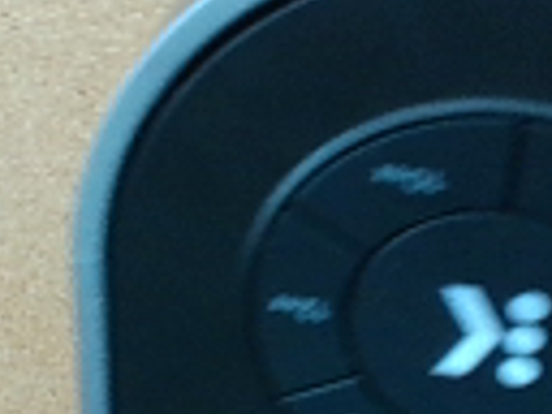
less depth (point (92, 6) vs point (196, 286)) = Point (196, 286).
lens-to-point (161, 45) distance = 6.8 inches.
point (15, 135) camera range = 21.2 inches.
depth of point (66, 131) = 21.1 inches.
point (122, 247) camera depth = 7.4 inches.
